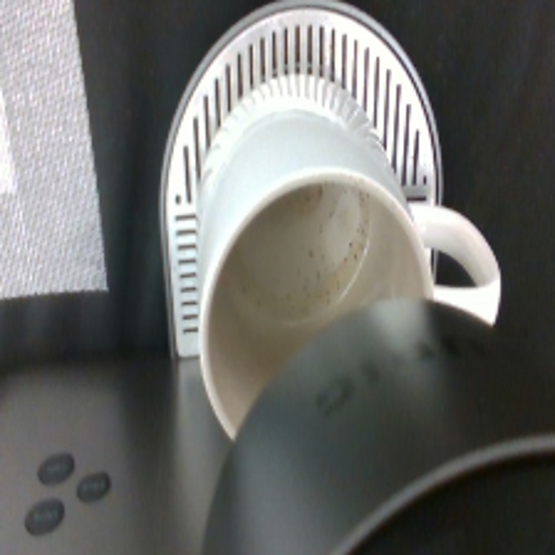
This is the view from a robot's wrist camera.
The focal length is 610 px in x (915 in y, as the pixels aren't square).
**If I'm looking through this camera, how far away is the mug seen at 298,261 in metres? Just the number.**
0.323

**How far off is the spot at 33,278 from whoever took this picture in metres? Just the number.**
0.344

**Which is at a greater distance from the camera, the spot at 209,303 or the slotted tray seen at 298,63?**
slotted tray seen at 298,63

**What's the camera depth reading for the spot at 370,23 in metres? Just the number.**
0.298

